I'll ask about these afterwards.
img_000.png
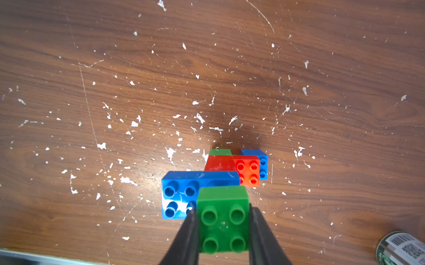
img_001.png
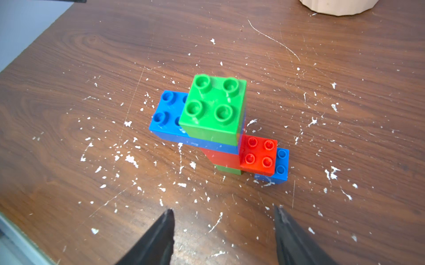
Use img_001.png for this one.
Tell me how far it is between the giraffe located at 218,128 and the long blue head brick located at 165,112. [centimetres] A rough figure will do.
Just about 5 centimeters.
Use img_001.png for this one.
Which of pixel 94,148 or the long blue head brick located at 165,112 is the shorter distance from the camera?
The long blue head brick located at 165,112, I think.
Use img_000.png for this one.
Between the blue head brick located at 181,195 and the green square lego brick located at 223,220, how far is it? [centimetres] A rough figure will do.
I get 5 centimeters.
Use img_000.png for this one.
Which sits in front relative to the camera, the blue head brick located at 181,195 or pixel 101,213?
The blue head brick located at 181,195 is nearer the lens.
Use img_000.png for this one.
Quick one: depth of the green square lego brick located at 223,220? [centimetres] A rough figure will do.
That's 9 centimeters.
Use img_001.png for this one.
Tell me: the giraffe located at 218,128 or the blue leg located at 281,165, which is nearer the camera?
Should be the giraffe.
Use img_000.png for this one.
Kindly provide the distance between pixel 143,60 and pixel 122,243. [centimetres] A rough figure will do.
Just about 28 centimeters.
